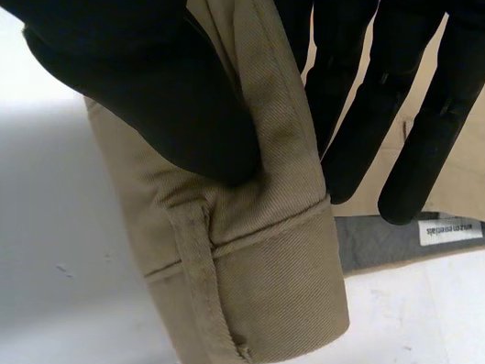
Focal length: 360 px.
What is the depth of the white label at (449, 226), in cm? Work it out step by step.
Real size: about 1.7 cm
Opposite edges: (448, 218), (451, 242)
Size in the image = sqrt((451 - 448)^2 + (242 - 218)^2) = 24 px
Depth = focal length * real size / size in the image = 360 * 1.7 / 24 = 25.5 cm
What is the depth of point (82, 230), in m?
0.150
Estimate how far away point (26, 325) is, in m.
0.136
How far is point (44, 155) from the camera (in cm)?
14.7
